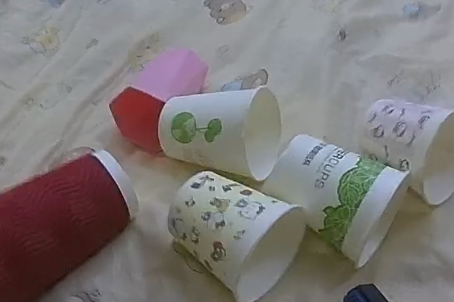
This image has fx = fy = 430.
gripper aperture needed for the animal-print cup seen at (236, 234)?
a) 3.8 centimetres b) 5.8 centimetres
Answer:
b
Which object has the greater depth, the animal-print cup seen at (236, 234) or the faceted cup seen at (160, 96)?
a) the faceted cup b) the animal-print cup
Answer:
a
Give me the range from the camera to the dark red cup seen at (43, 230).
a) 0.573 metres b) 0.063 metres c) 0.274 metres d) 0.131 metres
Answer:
c
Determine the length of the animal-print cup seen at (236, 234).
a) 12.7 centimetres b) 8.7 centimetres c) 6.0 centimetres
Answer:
b
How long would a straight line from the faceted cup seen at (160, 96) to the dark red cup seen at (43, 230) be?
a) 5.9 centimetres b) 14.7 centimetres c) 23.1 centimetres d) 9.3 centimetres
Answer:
b
